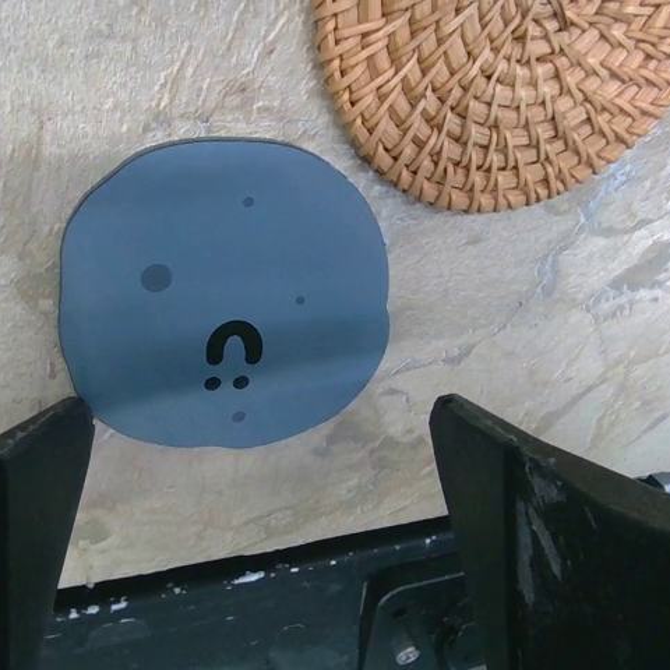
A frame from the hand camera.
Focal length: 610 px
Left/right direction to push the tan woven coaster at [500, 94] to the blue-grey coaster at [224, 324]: left.
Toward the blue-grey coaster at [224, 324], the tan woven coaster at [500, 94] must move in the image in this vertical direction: down.
